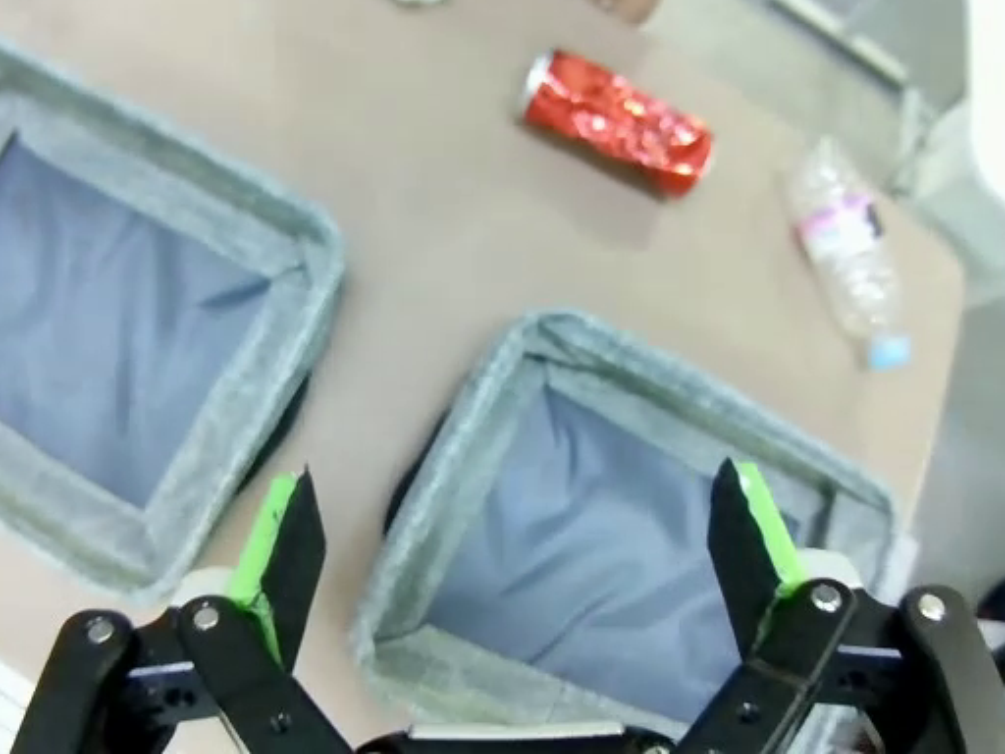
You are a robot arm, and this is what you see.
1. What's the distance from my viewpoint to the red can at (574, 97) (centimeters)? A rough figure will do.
43 cm.
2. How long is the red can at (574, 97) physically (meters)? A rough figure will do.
0.13 m.
